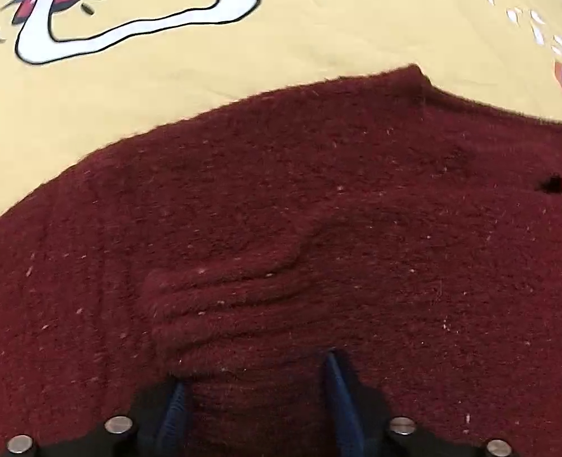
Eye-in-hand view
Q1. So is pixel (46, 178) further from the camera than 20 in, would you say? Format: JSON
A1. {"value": false}

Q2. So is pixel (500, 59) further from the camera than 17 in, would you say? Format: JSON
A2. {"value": false}

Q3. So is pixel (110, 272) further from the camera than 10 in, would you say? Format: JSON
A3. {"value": false}

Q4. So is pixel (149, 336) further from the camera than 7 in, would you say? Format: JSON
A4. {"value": false}

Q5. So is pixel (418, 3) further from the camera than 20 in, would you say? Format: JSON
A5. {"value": false}

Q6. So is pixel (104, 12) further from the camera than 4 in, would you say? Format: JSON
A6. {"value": true}

